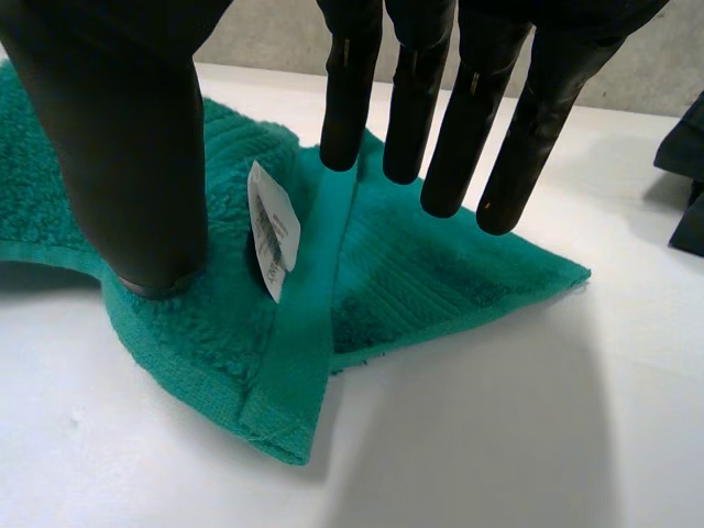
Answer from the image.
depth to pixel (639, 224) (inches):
10
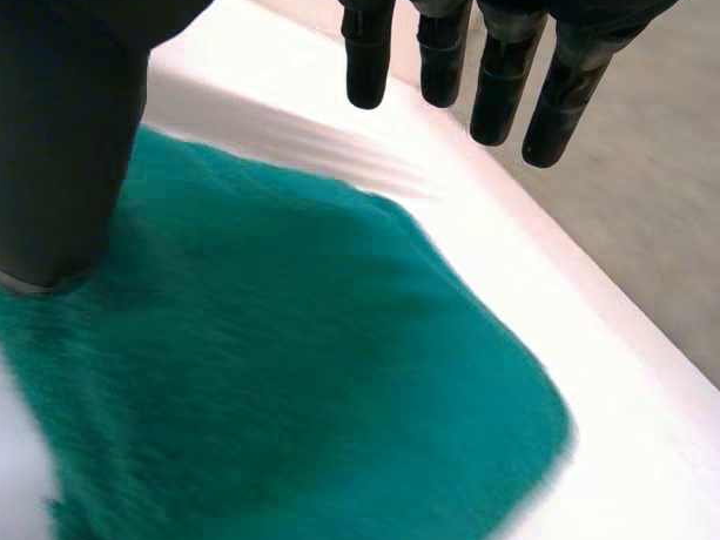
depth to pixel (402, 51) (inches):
30
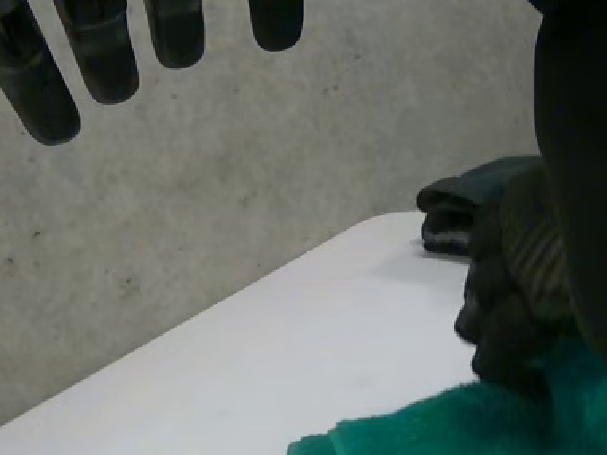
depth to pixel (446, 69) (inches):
47
